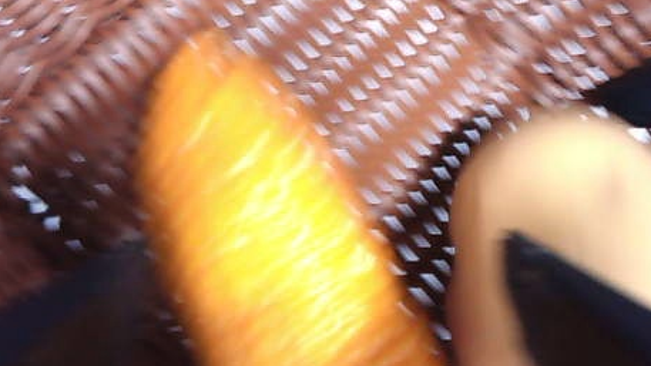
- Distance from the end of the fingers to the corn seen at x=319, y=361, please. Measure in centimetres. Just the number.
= 2.4
